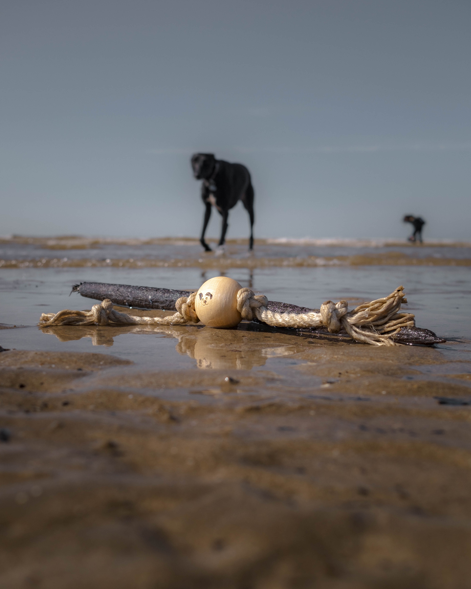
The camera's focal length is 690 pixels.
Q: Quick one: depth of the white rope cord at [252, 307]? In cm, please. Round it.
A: 86 cm
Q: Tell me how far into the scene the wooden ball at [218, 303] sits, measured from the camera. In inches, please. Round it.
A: 34 in
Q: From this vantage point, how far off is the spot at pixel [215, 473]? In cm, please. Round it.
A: 49 cm
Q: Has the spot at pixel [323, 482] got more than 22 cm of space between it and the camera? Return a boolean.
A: True
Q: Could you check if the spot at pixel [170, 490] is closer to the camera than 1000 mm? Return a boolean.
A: True
